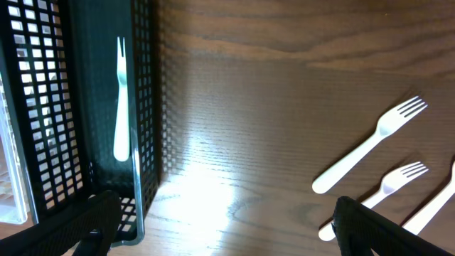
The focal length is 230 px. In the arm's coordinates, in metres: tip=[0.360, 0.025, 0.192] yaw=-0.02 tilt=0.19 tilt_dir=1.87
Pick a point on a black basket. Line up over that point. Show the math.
Black basket: at (59, 35)
Where the gripper would land: (236, 115)
Error right in the image ≈ -0.203 m
Error up in the image ≈ 0.094 m
Image right, in the arm's axes = (cos(yaw), sin(yaw)) = (cos(-0.02), sin(-0.02)) = (1.000, -0.020)
Image up, in the arm's axes = (-sin(yaw), cos(yaw)) = (0.020, 1.000)
Move = error right × image right + error up × image up = -0.203 × (1.000, -0.020) + 0.094 × (0.020, 1.000) = (-0.201, 0.098) m
Goal = tip + move = (0.360, 0.025) + (-0.201, 0.098) = (0.159, 0.123) m
Distance to move = √((-0.201)² + 0.098²) = 0.224 m
Already lined up (within 0.02 m)? 0.224 ≥ 0.02, so no
